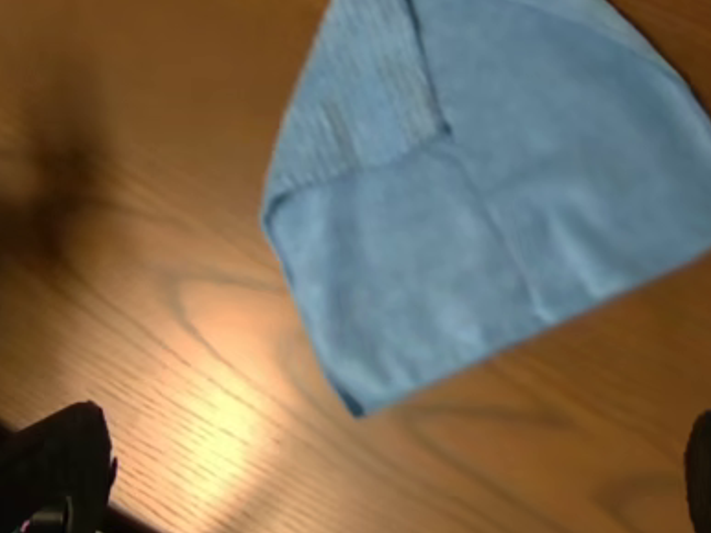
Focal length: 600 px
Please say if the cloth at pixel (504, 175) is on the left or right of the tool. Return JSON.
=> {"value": "right"}
